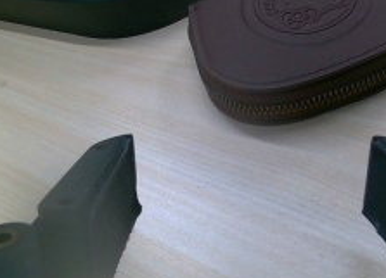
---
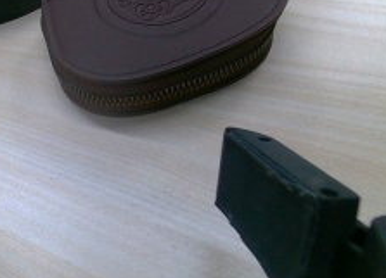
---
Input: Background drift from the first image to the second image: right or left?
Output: left
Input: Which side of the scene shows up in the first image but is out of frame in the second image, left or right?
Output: left
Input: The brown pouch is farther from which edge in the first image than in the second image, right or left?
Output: left
